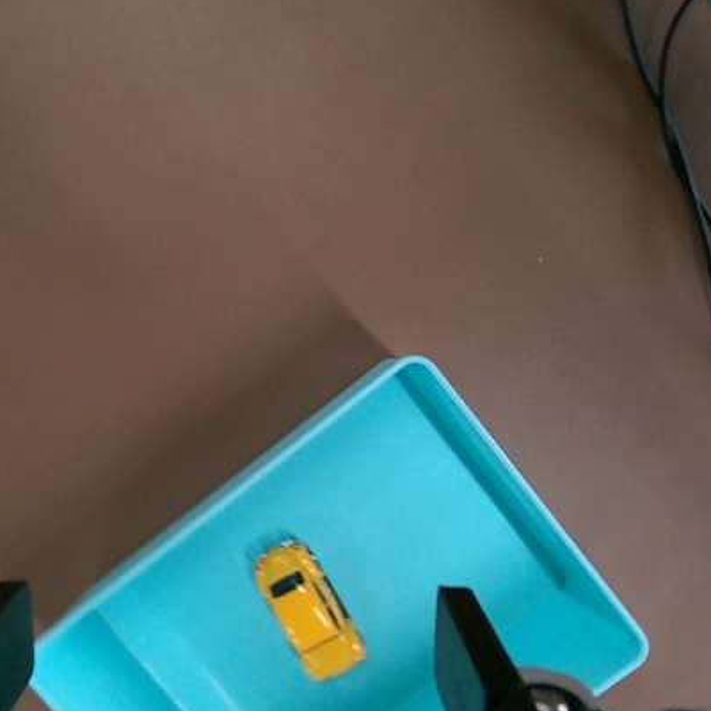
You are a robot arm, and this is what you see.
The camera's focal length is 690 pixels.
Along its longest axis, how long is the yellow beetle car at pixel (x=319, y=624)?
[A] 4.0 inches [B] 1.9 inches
[A]
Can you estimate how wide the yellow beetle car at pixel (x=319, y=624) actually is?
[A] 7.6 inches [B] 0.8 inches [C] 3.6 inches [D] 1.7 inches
[D]
